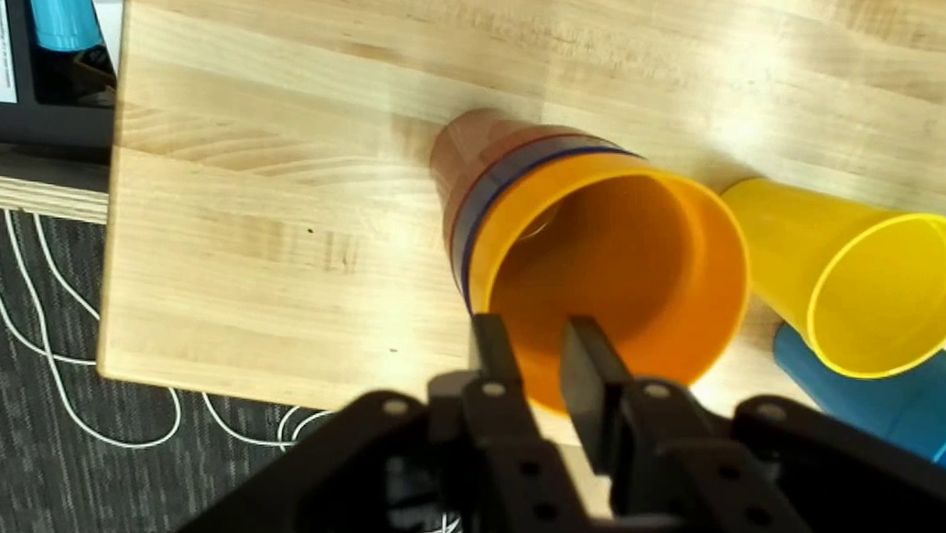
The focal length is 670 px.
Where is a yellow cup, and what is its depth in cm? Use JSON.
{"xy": [866, 271], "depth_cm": 37.9}
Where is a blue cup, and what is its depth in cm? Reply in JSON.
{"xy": [931, 408], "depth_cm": 34.9}
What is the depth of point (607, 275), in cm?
29.1
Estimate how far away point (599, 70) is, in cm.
39.7
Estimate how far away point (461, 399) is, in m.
0.125
